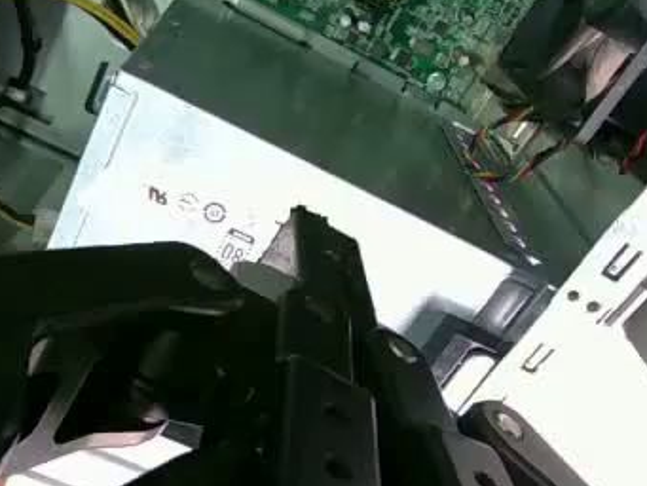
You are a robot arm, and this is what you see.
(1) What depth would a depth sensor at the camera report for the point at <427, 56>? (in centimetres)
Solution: 35
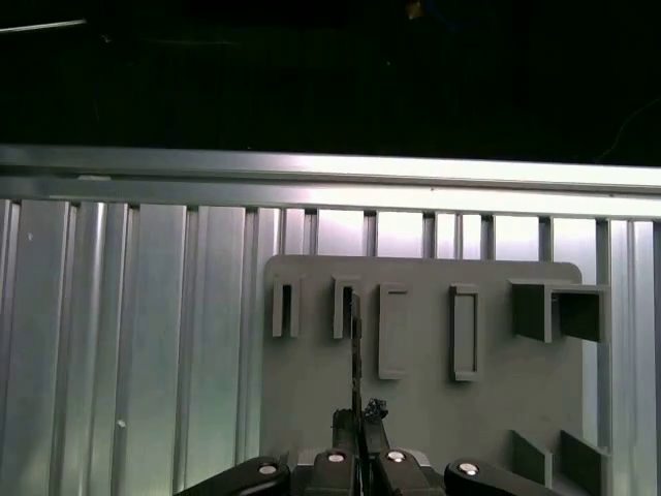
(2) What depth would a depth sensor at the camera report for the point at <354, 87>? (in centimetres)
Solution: 101
